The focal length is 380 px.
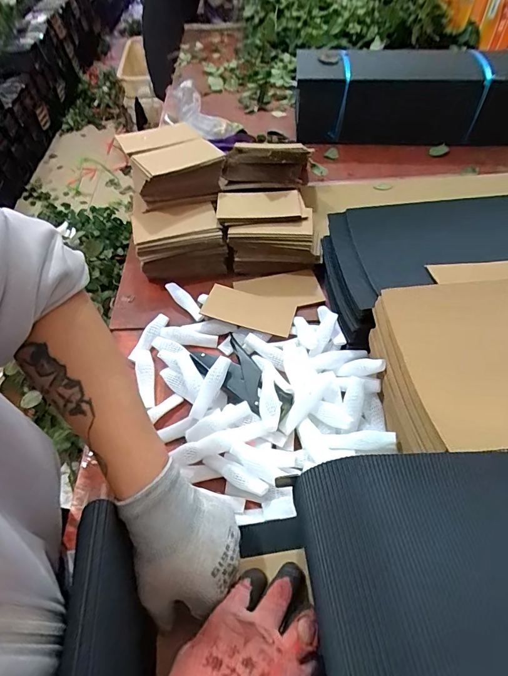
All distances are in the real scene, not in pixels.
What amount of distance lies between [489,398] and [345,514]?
377 mm

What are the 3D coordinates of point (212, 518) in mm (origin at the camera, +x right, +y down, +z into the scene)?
(-35, 152, 322)

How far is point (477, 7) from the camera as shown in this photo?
4.359 feet

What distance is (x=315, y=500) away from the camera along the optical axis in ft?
0.928

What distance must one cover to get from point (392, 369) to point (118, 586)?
1.154 feet

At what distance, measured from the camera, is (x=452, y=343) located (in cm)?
50.8

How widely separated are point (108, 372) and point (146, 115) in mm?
2585

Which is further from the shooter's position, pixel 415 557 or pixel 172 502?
pixel 172 502

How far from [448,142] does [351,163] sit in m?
0.303

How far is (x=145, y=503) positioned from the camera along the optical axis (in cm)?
29.2

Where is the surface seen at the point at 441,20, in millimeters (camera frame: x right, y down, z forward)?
(601, -1018, 1231)

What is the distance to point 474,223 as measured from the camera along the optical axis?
2.110ft

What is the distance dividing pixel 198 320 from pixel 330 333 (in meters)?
0.209

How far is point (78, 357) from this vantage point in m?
0.308

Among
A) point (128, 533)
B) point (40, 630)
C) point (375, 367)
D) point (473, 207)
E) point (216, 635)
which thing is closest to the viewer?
point (40, 630)

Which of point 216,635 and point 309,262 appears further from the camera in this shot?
point 309,262

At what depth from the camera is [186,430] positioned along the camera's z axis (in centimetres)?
48.8

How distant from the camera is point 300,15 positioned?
1.458 meters

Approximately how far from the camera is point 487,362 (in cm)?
51.3

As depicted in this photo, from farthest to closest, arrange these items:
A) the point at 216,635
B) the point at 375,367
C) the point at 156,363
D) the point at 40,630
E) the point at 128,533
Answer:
the point at 156,363, the point at 375,367, the point at 128,533, the point at 216,635, the point at 40,630

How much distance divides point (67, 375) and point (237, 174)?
1.853ft

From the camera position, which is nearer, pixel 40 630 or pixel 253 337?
pixel 40 630

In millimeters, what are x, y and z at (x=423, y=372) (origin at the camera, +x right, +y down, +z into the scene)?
(240, 49, 542)
